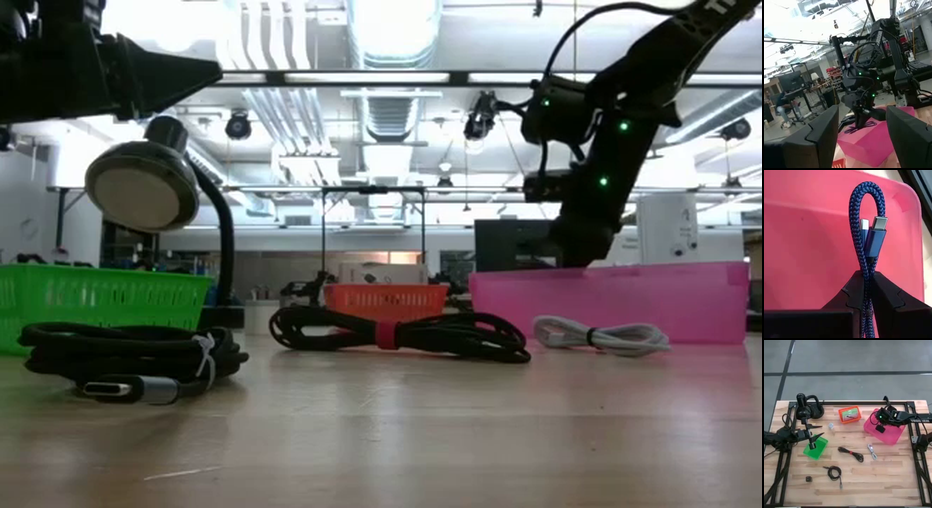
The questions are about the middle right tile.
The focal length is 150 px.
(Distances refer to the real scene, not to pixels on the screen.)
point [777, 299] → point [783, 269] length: 2.8 cm.
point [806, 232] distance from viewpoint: 15.9 cm.
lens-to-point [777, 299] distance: 14.4 cm.
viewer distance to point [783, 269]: 14.8 cm.
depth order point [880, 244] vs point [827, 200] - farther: Point [827, 200].
